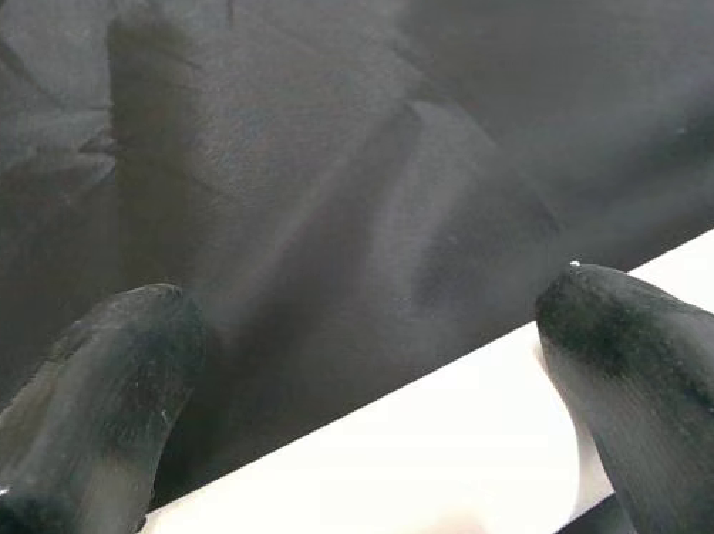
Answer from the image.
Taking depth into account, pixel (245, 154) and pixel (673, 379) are 10.7 centimetres apart.
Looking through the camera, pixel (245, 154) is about 14.4 centimetres away.
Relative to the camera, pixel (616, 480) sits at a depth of 8.2 centimetres.
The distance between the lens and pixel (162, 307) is 8.5 centimetres.
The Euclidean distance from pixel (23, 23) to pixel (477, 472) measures 17.0 centimetres.
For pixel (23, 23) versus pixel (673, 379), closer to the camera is pixel (673, 379).
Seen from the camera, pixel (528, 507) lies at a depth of 8.9 centimetres.
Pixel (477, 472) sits 8.9 centimetres from the camera.
